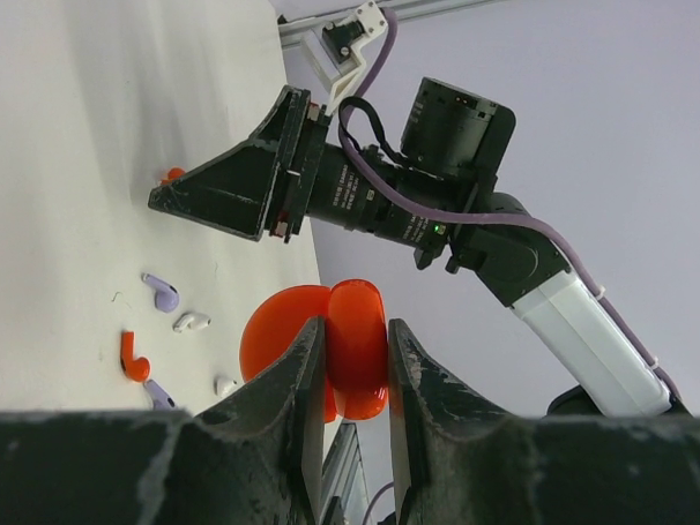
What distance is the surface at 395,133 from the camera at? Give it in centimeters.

79.3 cm

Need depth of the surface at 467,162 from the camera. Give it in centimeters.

31.4 cm

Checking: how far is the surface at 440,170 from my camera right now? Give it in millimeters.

316 mm

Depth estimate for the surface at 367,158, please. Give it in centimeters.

32.3 cm

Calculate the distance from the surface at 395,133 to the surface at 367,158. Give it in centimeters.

49.9 cm

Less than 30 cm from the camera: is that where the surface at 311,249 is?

Nope

